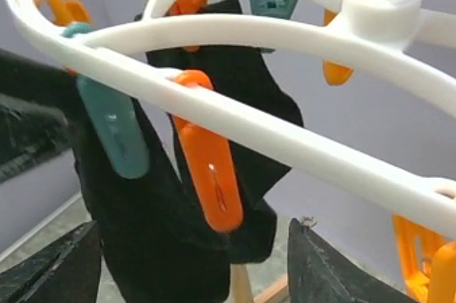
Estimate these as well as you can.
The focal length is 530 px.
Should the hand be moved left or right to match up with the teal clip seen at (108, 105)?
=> Left
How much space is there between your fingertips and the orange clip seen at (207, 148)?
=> 45 millimeters
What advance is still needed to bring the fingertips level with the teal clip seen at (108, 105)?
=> 67 millimeters
